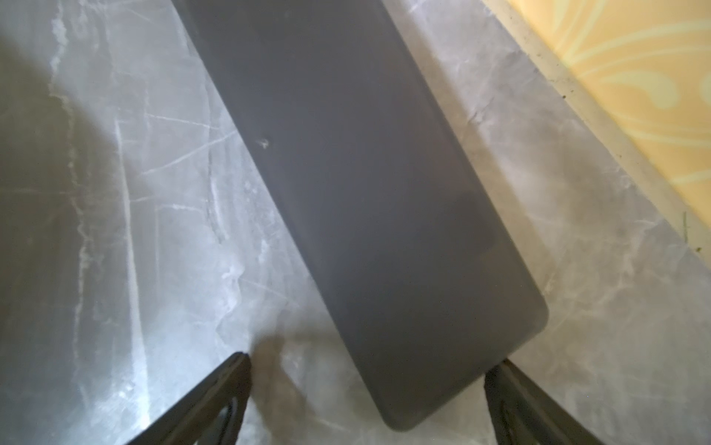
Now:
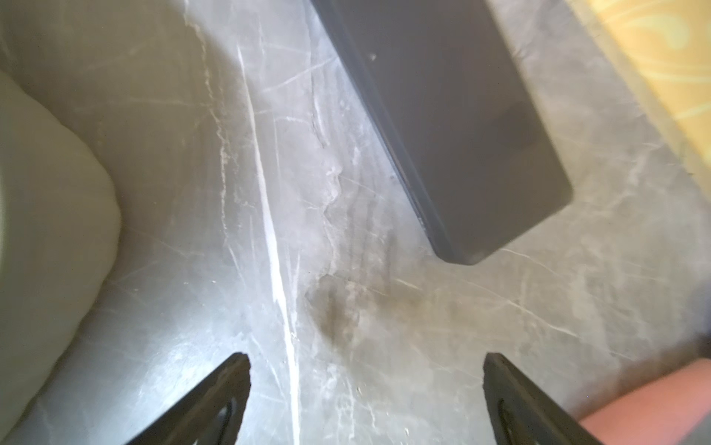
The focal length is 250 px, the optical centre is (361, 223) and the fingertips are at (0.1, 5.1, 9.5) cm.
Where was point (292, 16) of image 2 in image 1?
[188, 83]
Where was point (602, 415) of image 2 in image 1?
out of view
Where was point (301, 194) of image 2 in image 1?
[187, 305]
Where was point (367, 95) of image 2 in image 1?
[270, 185]
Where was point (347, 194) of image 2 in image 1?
[250, 302]
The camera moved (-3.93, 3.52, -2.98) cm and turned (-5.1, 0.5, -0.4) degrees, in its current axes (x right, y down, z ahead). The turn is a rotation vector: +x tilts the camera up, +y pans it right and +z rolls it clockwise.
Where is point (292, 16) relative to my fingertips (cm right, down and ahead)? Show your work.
In image 1: (188, 83)
Lens distortion: small
Without the rotation = (188, 83) rotated by (5.1, -0.5, 0.4) degrees = (176, 50)
Disparity in x = 176 - 292 = -116 px
Pixels from centre = 176 - 361 = -185 px
Depth = (focal length * move right - pixels from centre * move ahead) / disparity = (250 * (-3.93) - (-185) * (-2.98)) / (-116) = (-982.5 - 551.3) / (-116) = -1533.8 / (-116) = 13.2 cm
Right of the camera ~ -3.7 cm
Down from the camera ~ -10.2 cm
Offset = (right, down, depth) - fingertips = (-3.7, -10.2, 13.2) - (0.1, 5.1, 9.5) = (-3.8, -15.3, 3.7) cm
Between the fingers? no
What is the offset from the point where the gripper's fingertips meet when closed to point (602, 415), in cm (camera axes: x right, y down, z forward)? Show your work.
In image 1: out of view, so can't triangulate
Estimated depth ~ 13.8 cm
Right of the camera ~ 13.3 cm
Down from the camera ~ 9.9 cm
Offset = (right, down, depth) - fingertips = (13.3, 9.9, 13.8) - (0.1, 5.1, 9.5) = (13.2, 4.8, 4.3) cm
Between the fingers? no
